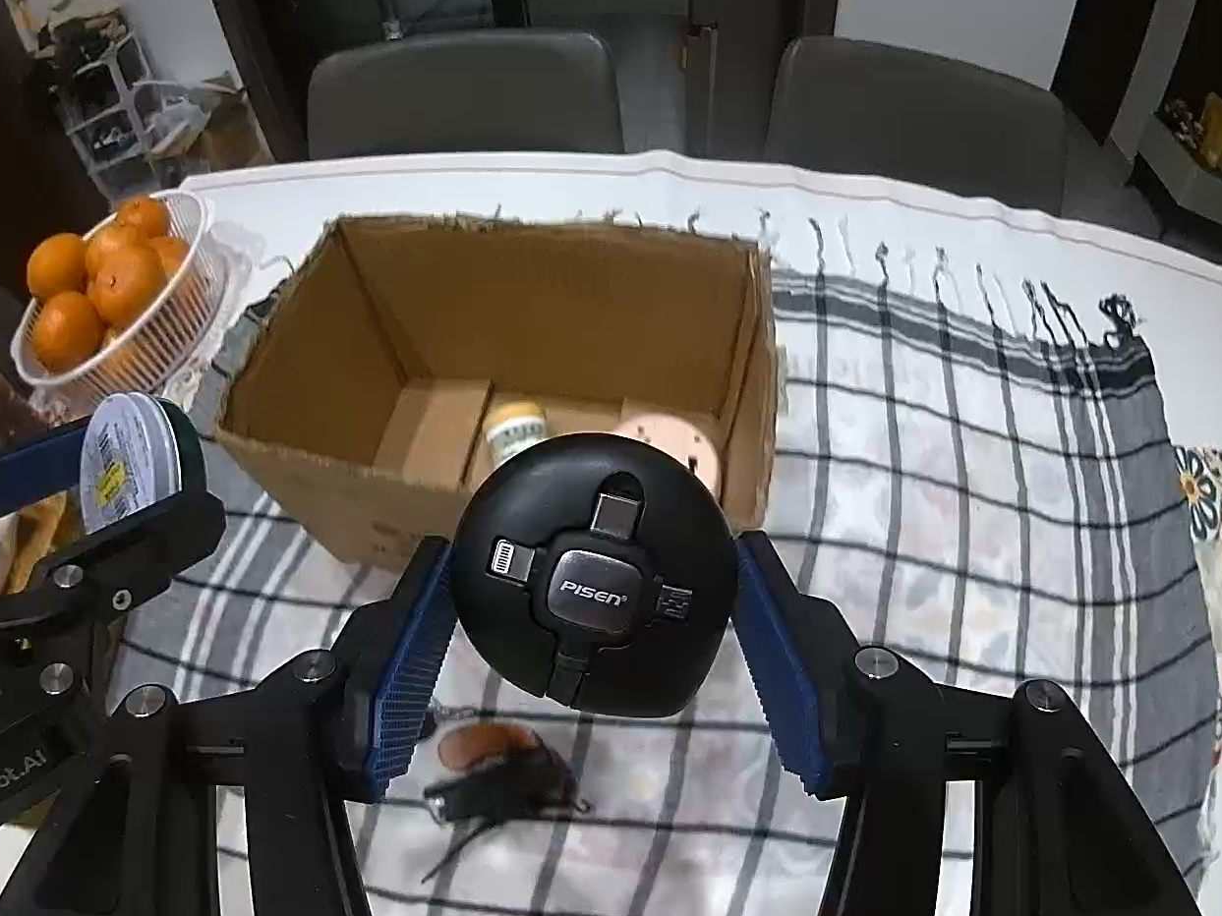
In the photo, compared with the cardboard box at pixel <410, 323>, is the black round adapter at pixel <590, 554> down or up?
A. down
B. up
A
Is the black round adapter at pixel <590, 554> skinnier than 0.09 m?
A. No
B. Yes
B
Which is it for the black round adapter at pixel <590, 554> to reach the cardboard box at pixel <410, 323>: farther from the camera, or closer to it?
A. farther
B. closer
A
